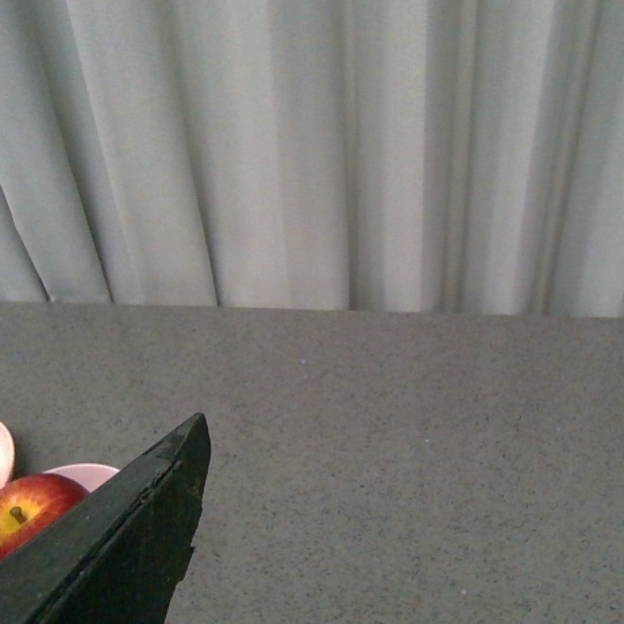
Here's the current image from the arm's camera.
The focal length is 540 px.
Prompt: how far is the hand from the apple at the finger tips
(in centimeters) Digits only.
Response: 33.3

